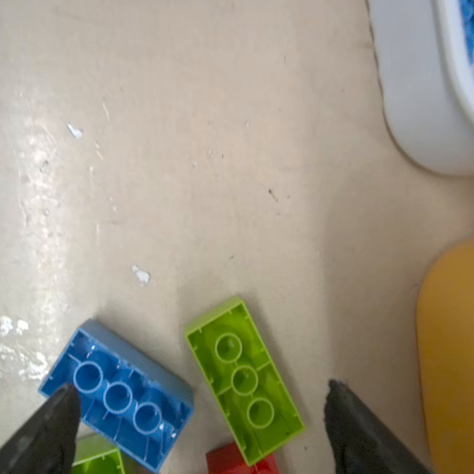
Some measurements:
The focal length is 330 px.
the blue brick at <117, 398> horizontal side vs hand = left
the upturned green brick at <244, 380> lateral displacement from the fingertips (mm) = right 21
gripper approach offset of the upturned green brick at <244, 380> (mm) = 47
the blue brick at <117, 398> approach depth from the jaw tips (mm) = 41
